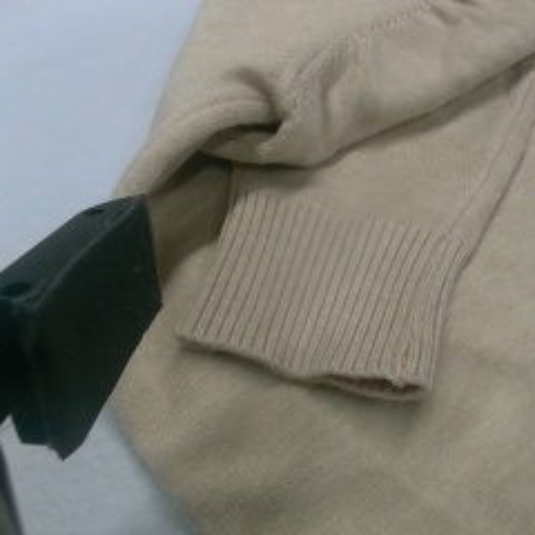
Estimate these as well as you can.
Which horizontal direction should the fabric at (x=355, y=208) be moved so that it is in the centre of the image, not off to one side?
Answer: left
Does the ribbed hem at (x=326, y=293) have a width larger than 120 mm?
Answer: no
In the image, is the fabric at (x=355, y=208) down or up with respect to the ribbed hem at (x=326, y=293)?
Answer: up
